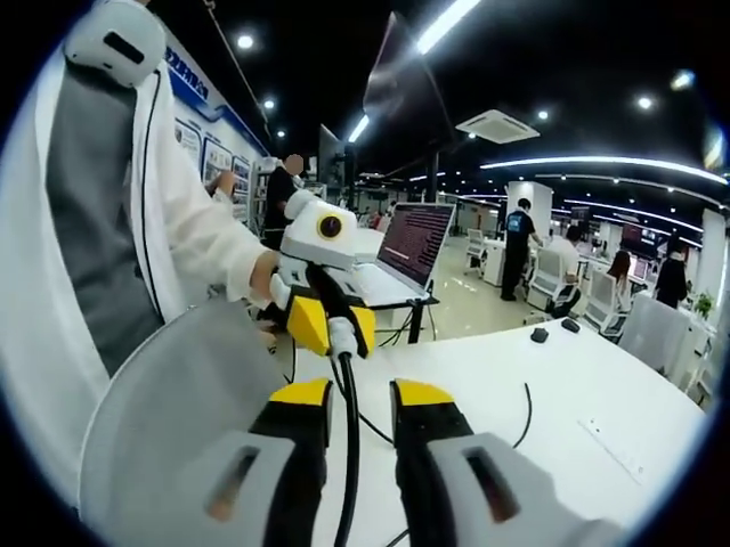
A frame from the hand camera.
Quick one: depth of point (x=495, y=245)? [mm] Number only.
3775
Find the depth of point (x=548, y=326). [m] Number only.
0.769
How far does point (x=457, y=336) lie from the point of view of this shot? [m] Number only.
2.238
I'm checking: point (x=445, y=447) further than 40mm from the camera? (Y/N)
Y
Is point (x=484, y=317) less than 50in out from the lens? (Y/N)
N
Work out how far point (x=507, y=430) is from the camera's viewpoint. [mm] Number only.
330
